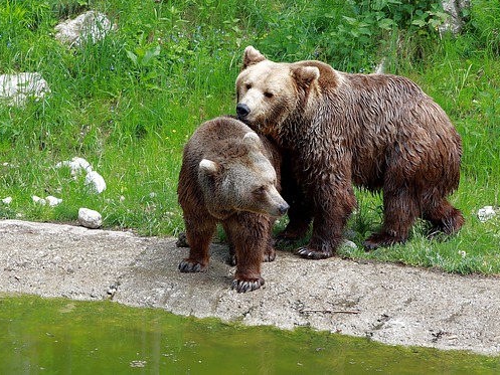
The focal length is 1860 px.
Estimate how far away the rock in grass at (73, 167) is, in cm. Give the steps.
Edge pixels: (55, 167), (87, 161)
Actual span ≈ 29.2 cm
Span in the image = √((87 − 55)² + (167 − 161)²) = 33 px
Distance from the camera = focal length × actual span ÷ span in the image = 1860 × 29.2 ÷ 33 = 1645.8 cm
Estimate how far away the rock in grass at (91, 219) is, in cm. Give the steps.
Edge pixels: (77, 219), (102, 219)
Actual span ≈ 20.4 cm
Span in the image = 102 − 77 = 25 px
Distance from the camera = focal length × actual span ÷ span in the image = 1860 × 20.4 ÷ 25 = 1517.8 cm
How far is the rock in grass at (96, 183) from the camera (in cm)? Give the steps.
Edge pixels: (86, 173), (105, 190)
Actual span ≈ 21.8 cm
Span in the image = √((105 − 86)² + (190 − 173)²) = 25 px
Distance from the camera = focal length × actual span ÷ span in the image = 1860 × 21.8 ÷ 25 = 1621.9 cm
